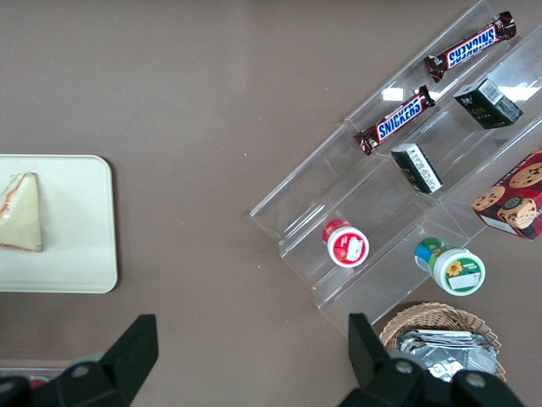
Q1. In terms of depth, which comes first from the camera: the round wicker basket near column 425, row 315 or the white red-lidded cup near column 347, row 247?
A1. the white red-lidded cup

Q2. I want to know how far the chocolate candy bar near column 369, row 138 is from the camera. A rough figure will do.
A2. 50 centimetres

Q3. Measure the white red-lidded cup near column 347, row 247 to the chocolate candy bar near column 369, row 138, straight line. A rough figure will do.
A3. 19 centimetres

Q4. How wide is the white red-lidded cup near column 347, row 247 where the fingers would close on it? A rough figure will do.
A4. 4 centimetres

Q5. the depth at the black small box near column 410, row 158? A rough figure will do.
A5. 43 centimetres

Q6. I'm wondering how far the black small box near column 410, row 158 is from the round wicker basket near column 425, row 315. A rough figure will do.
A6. 33 centimetres

